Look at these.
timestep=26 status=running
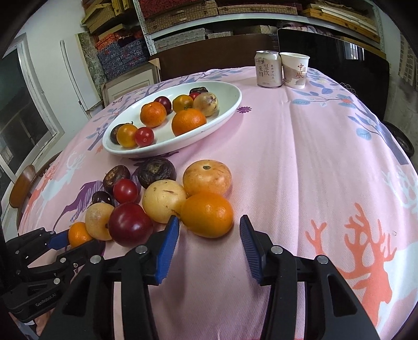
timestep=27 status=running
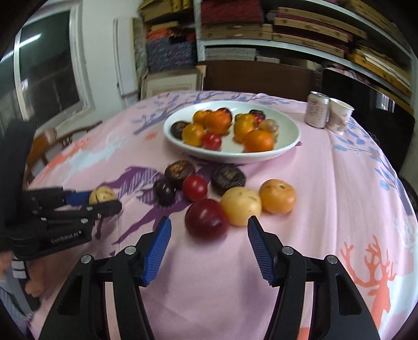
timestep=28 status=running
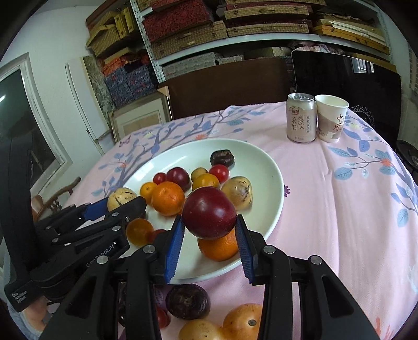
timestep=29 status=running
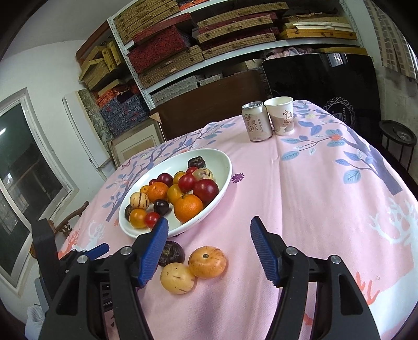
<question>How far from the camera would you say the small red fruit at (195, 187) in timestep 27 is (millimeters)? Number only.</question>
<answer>174</answer>
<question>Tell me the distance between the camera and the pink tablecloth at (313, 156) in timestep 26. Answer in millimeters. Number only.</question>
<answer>153</answer>
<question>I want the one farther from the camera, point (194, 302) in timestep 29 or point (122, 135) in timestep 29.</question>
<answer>point (122, 135) in timestep 29</answer>
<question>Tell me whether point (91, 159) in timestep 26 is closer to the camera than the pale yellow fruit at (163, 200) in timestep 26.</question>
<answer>no</answer>
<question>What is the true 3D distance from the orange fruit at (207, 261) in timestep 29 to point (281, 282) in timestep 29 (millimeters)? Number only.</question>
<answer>114</answer>
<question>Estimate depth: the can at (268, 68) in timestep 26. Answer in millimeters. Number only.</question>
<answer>279</answer>
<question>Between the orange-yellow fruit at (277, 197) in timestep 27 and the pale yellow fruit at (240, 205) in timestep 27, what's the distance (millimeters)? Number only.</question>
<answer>41</answer>
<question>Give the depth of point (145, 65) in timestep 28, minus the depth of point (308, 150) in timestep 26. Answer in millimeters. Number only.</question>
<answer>805</answer>
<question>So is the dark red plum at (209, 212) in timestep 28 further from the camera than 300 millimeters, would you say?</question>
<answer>no</answer>
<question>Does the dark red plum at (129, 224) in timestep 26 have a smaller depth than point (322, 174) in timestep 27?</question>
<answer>yes</answer>
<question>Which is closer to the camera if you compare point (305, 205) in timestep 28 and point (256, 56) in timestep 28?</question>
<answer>point (305, 205) in timestep 28</answer>
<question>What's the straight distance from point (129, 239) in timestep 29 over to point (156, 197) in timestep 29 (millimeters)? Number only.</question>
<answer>104</answer>
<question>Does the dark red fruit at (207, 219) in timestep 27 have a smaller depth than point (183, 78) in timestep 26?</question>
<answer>yes</answer>
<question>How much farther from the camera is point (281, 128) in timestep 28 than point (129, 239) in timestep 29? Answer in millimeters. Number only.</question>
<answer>58</answer>
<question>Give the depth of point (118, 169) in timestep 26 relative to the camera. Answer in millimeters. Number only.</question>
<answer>181</answer>
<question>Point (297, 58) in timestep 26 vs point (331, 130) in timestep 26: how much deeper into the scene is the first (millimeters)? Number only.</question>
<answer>61</answer>
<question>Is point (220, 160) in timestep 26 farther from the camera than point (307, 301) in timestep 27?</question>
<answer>yes</answer>
